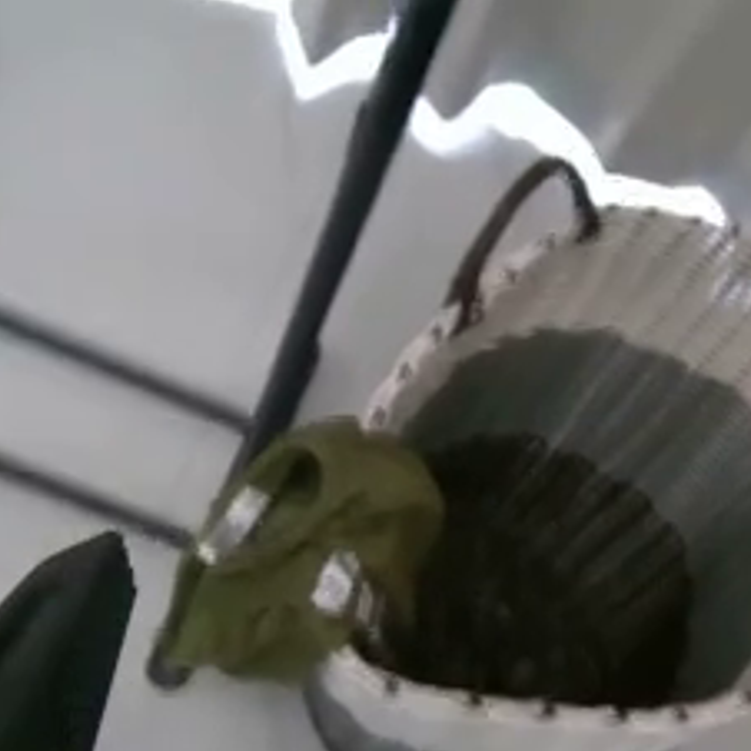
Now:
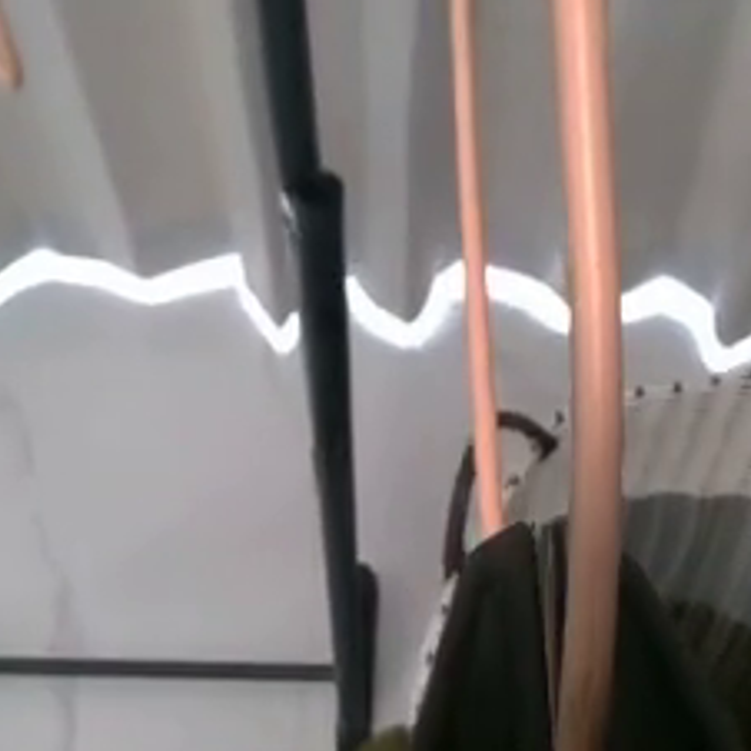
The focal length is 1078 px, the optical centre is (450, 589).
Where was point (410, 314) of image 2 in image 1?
[450, 112]
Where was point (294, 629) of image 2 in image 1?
[220, 368]
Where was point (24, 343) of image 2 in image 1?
out of view
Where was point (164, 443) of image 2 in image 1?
[146, 126]
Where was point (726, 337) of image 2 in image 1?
hidden
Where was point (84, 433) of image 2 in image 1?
[63, 78]
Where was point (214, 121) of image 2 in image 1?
out of view
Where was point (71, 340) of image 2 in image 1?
out of view
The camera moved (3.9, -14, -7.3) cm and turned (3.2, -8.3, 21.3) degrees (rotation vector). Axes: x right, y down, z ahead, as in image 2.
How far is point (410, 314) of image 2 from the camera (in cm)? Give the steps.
Same point in image 1: (450, 112)
Lens distortion: small
Without the rotation = (450, 112) rotated by (-3.2, 8.3, -21.3) degrees = (443, 185)
Parallax in y = 185 - 314 = -129 px
Pixels from centre = 185 - 589 = -404 px
Depth = (focal length · move down - pixels from centre · move ahead) / parallax = (1078 · (-14) - (-404) · (-7.3)) / (-129) = (-15092 - 2949.2) / (-129) = -18041.2 / (-129) = 139.9 cm
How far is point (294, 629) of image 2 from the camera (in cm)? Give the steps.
Same point in image 1: (220, 368)
Lens distortion: small
Without the rotation = (220, 368) rotated by (-3.2, 8.3, -21.3) degrees = (326, 500)
Parallax in y = 500 - 629 = -129 px
Pixels from centre = 500 - 589 = -89 px
Depth = (focal length · move down - pixels from centre · move ahead) / parallax = (1078 · (-14) - (-89) · (-7.3)) / (-129) = (-15092 - 649.7) / (-129) = -15741.7 / (-129) = 122.0 cm
